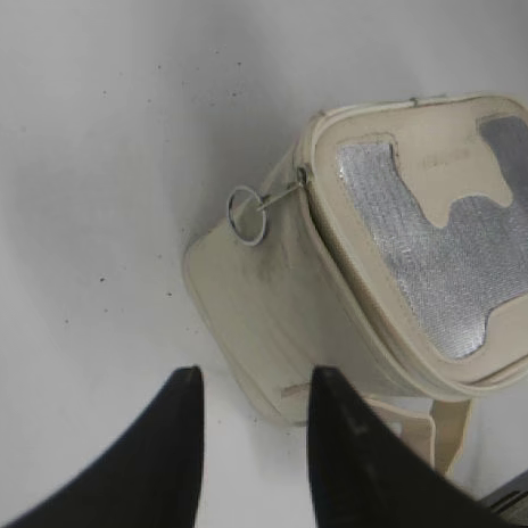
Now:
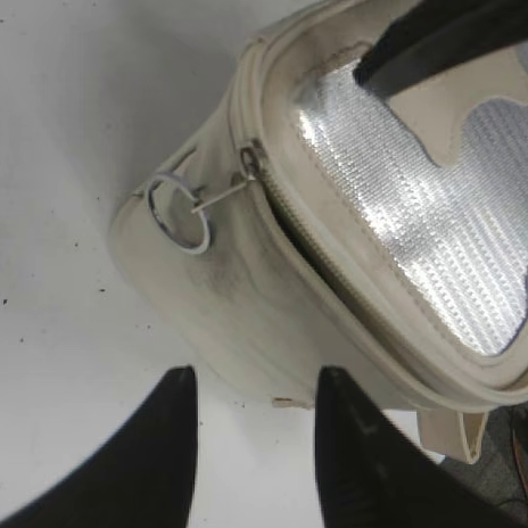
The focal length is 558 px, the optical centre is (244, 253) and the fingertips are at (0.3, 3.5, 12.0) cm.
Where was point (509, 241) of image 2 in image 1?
[477, 290]
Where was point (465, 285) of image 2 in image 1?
[438, 305]
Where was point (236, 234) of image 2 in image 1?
[283, 227]
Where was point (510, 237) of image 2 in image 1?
[478, 287]
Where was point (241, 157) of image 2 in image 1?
[297, 172]
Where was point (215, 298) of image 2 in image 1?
[258, 284]
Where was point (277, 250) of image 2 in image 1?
[307, 237]
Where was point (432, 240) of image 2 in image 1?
[419, 269]
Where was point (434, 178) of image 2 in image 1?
[425, 231]
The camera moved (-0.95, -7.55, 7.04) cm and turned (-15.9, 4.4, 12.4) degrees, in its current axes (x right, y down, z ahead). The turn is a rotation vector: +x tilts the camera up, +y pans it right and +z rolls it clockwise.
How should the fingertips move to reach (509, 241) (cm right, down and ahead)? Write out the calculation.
Match in image 1: (477, 290)
Lens distortion: small
With the camera's turn undone = (477, 290) rotated by (15.9, -4.4, -12.4) degrees = (420, 88)
Shift in y = 88 - 241 = -153 px
Pixels from centre = 88 - 253 = -165 px
Depth = (focal length · move down - pixels from centre · move ahead) / shift = (558 · (-7.55) - (-165) · 7.04) / (-153) = (-4212.9 - (-1161.6)) / (-153) = -3051.3 / (-153) = 19.9 cm
Right of the camera ≈ 9.3 cm
Down from the camera ≈ -0.4 cm
Offset = (right, down, depth) - fingertips = (9.3, -0.4, 19.9) - (0.3, 3.5, 12.0) = (9.0, -3.9, 7.9) cm
Is that point where the fingertips would close? no
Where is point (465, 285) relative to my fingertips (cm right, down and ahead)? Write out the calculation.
Match in image 1: (438, 305)
Lens distortion: small
With the camera's turn undone = (438, 305) rotated by (15.9, -4.4, -12.4) degrees = (385, 112)
Shift in y = 112 - 285 = -173 px
Pixels from centre = 112 - 253 = -141 px
Depth = (focal length · move down - pixels from centre · move ahead) / shift = (558 · (-7.55) - (-141) · 7.04) / (-173) = (-4212.9 - (-992.64)) / (-173) = -3220.26 / (-173) = 18.6 cm
Right of the camera = (x - centre x) · depth / focal length = (465 - 244) · 18.6 / 558 = 7.4 cm
Down from the camera = (y - centre y) · depth / focal length = (285 - 253) · 18.6 / 558 = 1.1 cm
Offset = (right, down, depth) - fingertips = (7.4, 1.1, 18.6) - (0.3, 3.5, 12.0) = (7.1, -2.4, 6.6) cm
Is that point where the fingertips would close? no
